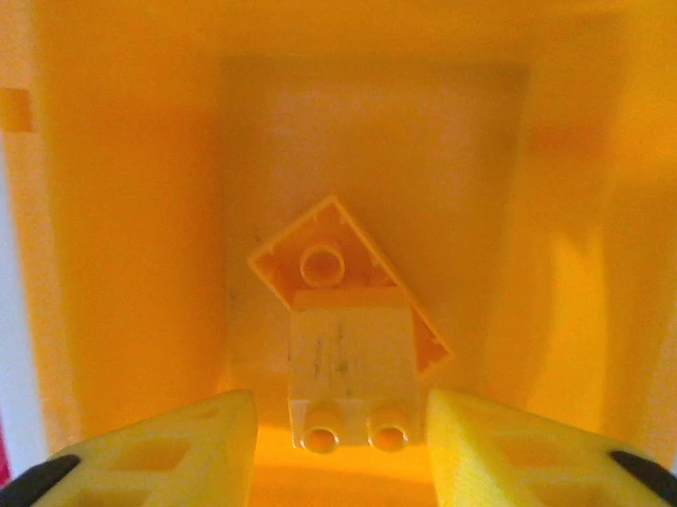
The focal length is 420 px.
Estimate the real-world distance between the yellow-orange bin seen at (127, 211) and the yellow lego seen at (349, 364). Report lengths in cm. Estimated: 6 centimeters.
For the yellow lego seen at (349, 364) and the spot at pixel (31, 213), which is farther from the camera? The yellow lego seen at (349, 364) is the farther one.
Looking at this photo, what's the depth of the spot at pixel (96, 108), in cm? Depth: 9 centimeters.
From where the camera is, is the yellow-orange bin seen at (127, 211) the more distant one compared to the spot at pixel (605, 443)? yep
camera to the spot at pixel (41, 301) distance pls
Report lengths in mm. I'd estimate 80 millimeters.
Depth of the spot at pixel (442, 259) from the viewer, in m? Maybe 0.14 meters.
